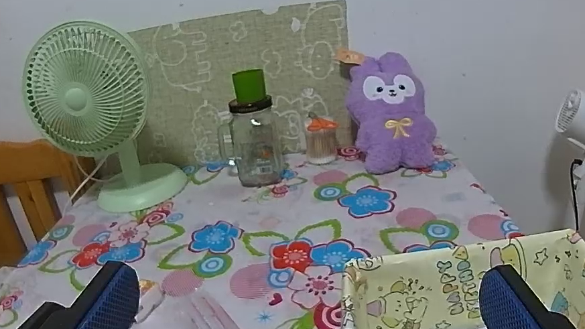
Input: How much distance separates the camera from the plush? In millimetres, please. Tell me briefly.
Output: The estimated depth of the plush from the camera is 656 millimetres.
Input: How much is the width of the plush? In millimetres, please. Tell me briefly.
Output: The span of the plush from edge to edge is 119 millimetres.
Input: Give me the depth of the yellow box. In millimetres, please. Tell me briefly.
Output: The camera sees the yellow box at a depth of 299 millimetres.
